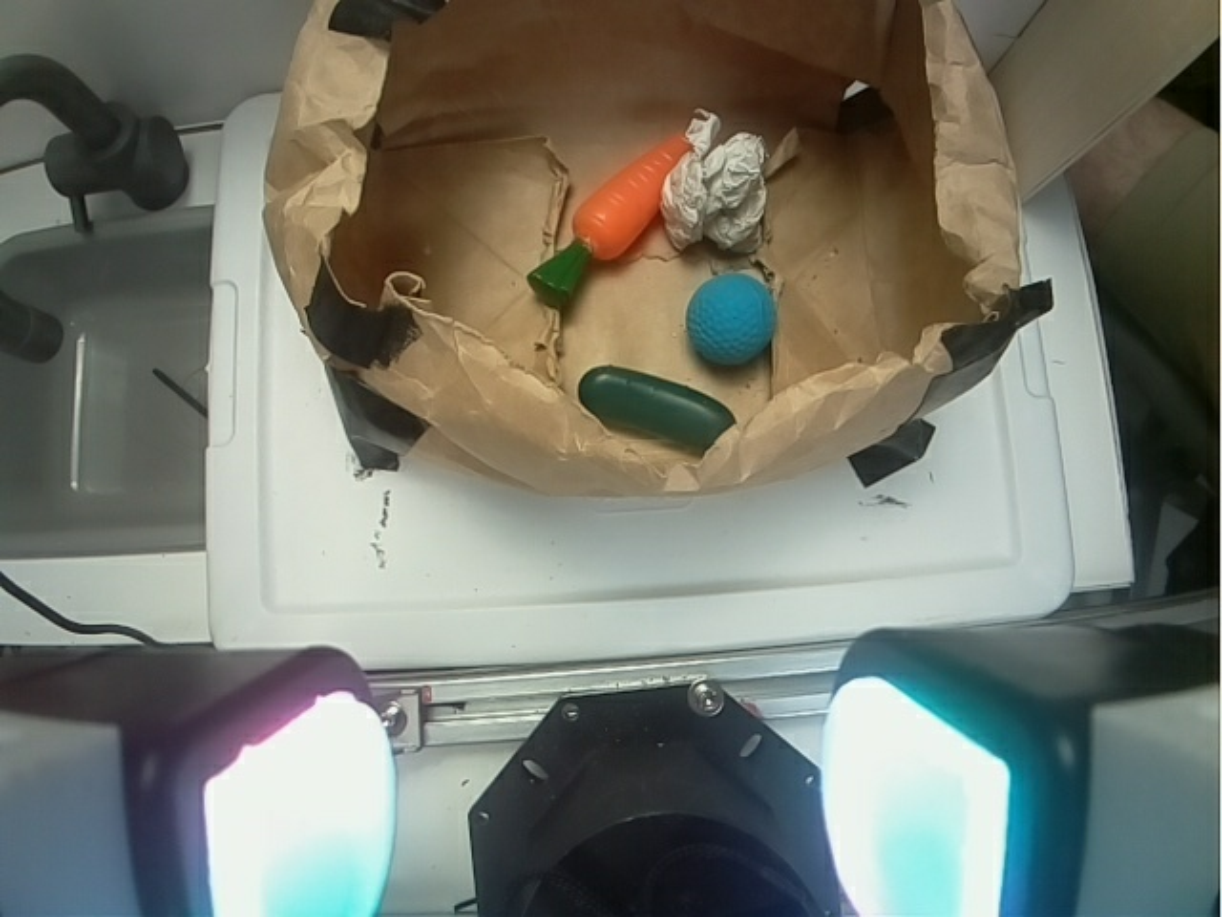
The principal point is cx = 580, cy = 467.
Locate the white platform in 3D relative to the camera. Output x, y, z in centimeters, where the axes are x right, y down, z forward. Answer: (2.4, 3.4, 28.7)
Compute the position of the orange toy carrot relative to the camera in centimeters. Axis convention: x right, y down, z forward. Answer: (1.8, -11.5, 28.0)
Hey, could you tell me where the cucumber toy sits relative to the gripper camera? Give me x, y, z in centimeters, with the axes defined as x right, y down, z forward. Answer: (3.3, -2.7, 27.6)
